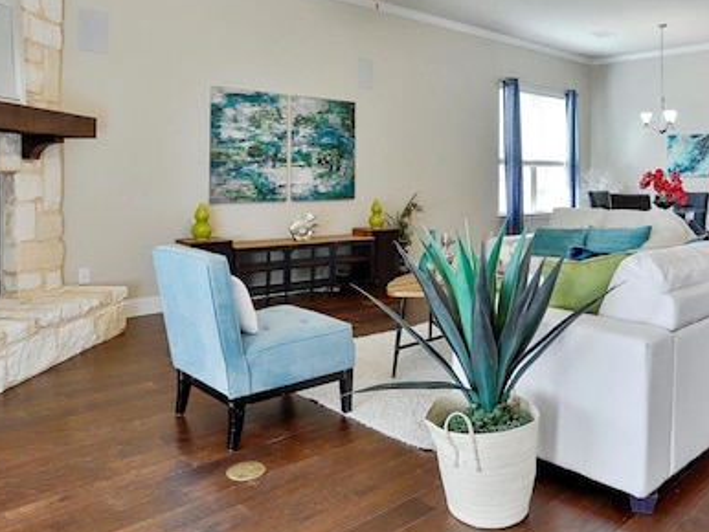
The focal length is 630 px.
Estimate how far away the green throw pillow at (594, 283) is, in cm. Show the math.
Edge pixels: (550, 306), (630, 255)
True span: about 37.5 cm
Apparent span = sqrt((630 - 550)^2 + (306 - 255)^2) = 95 px
Depth = focal length * true span / apparent span = 630 * 37.5 / 95 = 248.7 cm
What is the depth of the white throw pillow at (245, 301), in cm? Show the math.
Edge pixels: (239, 278), (249, 334)
True span: about 25.4 cm
Apparent span = sqrt((249 - 239)^2 + (334 - 278)^2) = 57 px
Depth = focal length * true span / apparent span = 630 * 25.4 / 57 = 280.7 cm
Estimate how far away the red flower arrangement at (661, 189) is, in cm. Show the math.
Edge pixels: (639, 187), (684, 187)
True span: about 34.5 cm
Apparent span = 684 - 639 = 45 px
Depth = focal length * true span / apparent span = 630 * 34.5 / 45 = 483.0 cm
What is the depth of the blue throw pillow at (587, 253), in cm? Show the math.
Edge pixels: (566, 254), (605, 254)
True span: about 22.4 cm
Apparent span = 605 - 566 = 39 px
Depth = focal length * true span / apparent span = 630 * 22.4 / 39 = 361.8 cm
